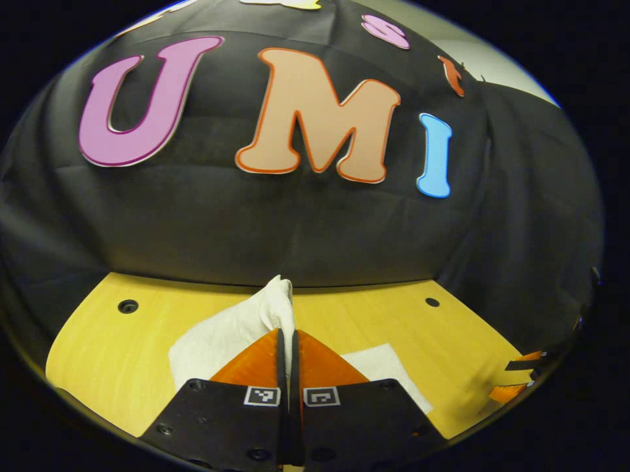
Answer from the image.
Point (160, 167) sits 30 centimetres from the camera.
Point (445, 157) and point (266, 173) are 50 centimetres apart.
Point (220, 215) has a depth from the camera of 40 centimetres.
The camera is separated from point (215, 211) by 40 centimetres.
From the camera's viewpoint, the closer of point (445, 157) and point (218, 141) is point (218, 141).
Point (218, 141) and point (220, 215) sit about 17 centimetres from each other.
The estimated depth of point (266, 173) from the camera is 37 centimetres.
